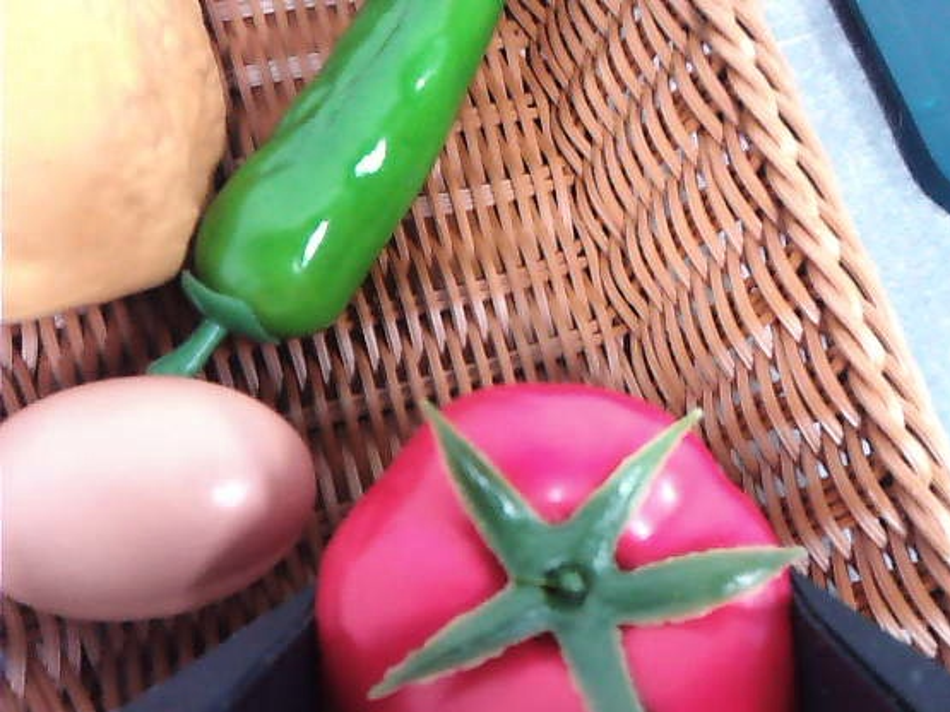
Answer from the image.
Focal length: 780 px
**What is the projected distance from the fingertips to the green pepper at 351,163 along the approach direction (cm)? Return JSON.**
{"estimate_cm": 6.3}

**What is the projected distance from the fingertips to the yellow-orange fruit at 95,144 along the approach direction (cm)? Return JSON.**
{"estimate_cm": 3.8}

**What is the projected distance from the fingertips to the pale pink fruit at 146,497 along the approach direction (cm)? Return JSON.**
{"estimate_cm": 1.4}

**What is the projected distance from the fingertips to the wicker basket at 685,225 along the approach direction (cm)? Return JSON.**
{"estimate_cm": 6.3}

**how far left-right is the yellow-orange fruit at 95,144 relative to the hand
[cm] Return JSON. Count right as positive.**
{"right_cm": -8.2}

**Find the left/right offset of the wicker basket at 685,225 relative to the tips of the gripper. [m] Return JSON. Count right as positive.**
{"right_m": 0.025}

